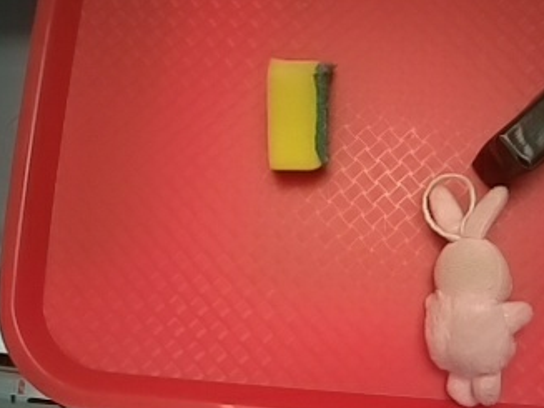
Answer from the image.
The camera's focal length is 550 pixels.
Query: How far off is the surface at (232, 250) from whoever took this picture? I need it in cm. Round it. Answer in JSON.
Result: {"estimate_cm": 29}
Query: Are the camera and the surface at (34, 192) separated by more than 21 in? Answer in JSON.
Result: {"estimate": false}
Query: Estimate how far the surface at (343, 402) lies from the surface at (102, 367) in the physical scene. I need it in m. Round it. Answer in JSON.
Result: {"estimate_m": 0.13}
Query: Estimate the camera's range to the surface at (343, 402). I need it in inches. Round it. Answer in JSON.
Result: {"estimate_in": 10}
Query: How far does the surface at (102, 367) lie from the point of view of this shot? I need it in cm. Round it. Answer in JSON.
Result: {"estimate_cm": 29}
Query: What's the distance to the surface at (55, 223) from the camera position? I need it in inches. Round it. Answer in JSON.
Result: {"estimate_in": 12}
